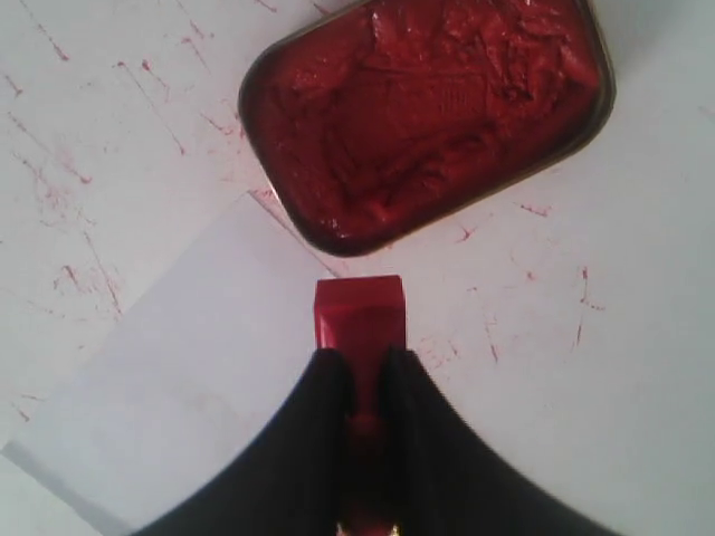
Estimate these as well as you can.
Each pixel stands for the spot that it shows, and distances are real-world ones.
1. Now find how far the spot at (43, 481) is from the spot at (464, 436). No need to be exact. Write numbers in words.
Two hundred thirty-five millimetres.
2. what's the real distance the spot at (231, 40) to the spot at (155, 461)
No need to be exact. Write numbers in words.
One hundred eighty-three millimetres.
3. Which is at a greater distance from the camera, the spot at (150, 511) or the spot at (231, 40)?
The spot at (150, 511).
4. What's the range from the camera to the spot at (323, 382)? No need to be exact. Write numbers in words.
Ninety-eight millimetres.
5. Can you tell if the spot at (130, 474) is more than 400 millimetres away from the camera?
No.
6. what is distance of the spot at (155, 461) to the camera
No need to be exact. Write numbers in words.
Two hundred forty-six millimetres.
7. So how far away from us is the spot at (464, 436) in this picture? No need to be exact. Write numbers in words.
Eighty-two millimetres.
